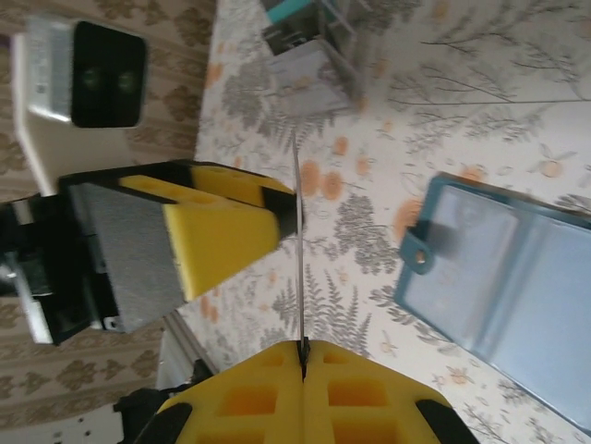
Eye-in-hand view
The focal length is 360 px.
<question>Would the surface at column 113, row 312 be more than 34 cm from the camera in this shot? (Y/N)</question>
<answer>N</answer>
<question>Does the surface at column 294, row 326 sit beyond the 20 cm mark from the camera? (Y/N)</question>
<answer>Y</answer>
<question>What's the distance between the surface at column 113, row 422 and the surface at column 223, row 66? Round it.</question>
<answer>53 cm</answer>
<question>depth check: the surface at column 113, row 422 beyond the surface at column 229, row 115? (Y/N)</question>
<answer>N</answer>
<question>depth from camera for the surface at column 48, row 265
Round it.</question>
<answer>13 cm</answer>
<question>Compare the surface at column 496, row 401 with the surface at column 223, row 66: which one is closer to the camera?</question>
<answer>The surface at column 496, row 401</answer>
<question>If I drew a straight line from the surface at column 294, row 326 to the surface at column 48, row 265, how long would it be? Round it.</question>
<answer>30 cm</answer>
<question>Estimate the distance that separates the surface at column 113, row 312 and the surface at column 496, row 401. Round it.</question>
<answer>23 cm</answer>
